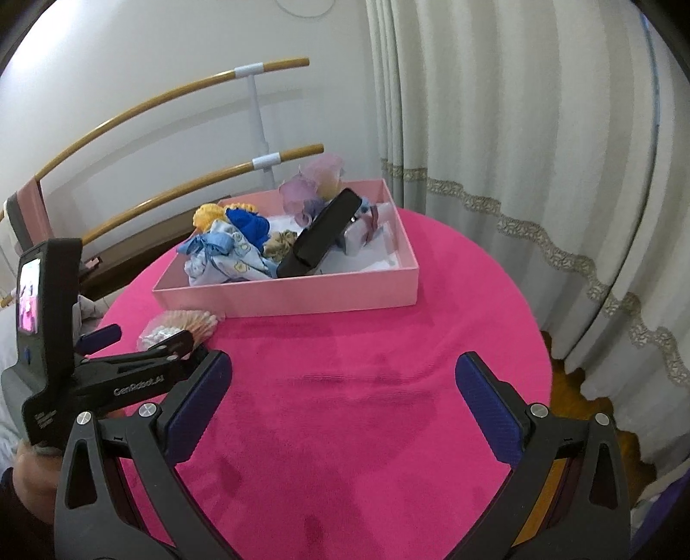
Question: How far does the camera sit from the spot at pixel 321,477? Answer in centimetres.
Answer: 13.8

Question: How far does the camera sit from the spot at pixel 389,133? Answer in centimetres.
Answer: 127.1

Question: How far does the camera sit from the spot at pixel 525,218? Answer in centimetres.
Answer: 79.0

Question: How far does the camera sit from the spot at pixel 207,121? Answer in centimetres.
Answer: 109.1

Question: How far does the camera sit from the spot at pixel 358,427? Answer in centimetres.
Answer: 16.5

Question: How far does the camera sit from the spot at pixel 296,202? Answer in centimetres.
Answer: 31.4

